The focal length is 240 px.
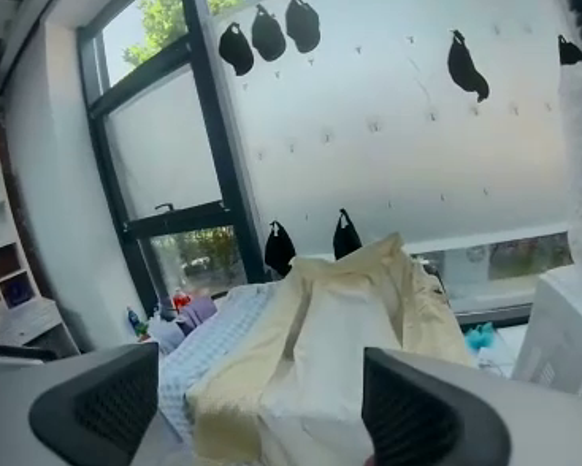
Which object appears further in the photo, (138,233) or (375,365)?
(138,233)

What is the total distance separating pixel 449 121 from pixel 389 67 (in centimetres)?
30.1

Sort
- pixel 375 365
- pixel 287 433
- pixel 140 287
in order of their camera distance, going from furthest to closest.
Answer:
pixel 140 287 > pixel 287 433 > pixel 375 365

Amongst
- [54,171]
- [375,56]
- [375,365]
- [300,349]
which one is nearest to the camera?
[375,365]

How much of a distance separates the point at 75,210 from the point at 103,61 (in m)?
1.015

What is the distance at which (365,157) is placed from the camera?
36.19 inches

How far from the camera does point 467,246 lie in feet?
2.956

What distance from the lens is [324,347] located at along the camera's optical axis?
410mm

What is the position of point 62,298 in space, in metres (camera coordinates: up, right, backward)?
(-0.557, -1.861, -1.413)

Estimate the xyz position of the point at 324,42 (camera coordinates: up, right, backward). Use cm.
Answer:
(76.1, 15.4, -81.5)

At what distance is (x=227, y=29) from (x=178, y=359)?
1279 millimetres

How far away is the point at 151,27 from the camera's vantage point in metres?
0.935

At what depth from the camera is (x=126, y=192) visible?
4.181 ft

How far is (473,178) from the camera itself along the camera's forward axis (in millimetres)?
824

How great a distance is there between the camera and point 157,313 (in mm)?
1423

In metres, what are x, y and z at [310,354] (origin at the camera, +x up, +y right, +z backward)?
(-0.215, 0.037, -0.402)

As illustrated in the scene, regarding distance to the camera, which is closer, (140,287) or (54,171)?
(54,171)

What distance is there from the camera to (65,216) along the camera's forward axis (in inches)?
41.93

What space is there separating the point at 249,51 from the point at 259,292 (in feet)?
3.214

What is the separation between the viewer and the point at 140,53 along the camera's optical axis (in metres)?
1.001

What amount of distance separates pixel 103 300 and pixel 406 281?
5.139 ft

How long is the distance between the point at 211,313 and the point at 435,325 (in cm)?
65.0

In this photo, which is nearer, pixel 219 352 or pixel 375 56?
pixel 219 352
